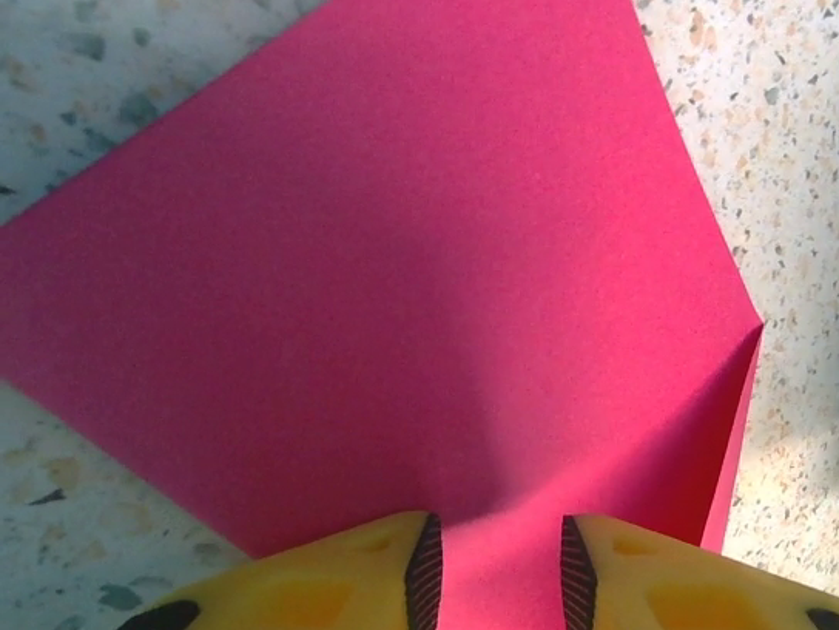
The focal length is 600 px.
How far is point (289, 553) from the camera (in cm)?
7.3
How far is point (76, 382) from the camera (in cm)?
6.6
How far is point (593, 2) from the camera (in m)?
0.09
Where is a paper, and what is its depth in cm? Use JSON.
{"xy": [412, 267], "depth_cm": 8.4}
